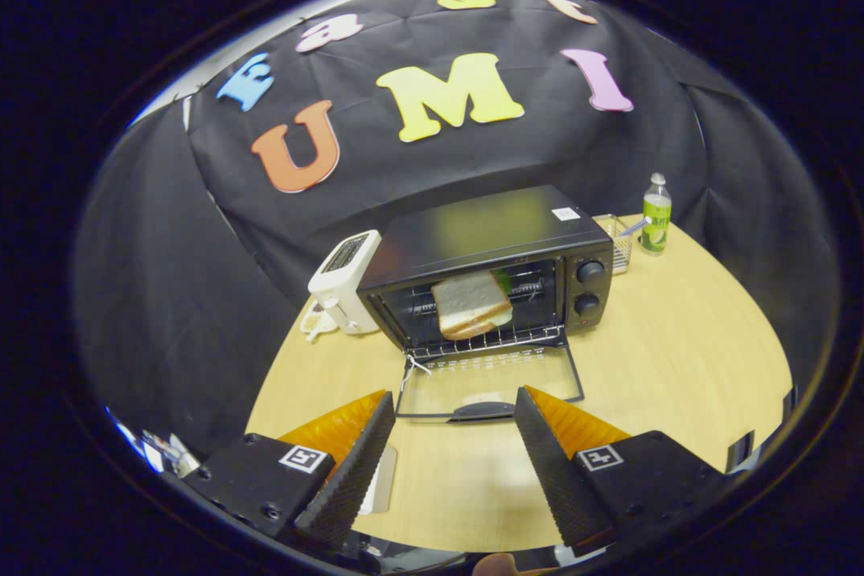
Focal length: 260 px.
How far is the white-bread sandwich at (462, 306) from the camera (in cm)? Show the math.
Actual size ≈ 10.4 cm
Endpoints: (437, 313), (507, 296)
Size in pixels = √((507 - 437)² + (313 - 296)²) = 72 px
Depth = focal length · actual size / size in pixels = 260 · 10.4 / 72 = 37.6 cm
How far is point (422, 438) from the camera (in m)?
0.309
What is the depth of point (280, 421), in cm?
35.7
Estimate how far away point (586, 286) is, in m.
0.297
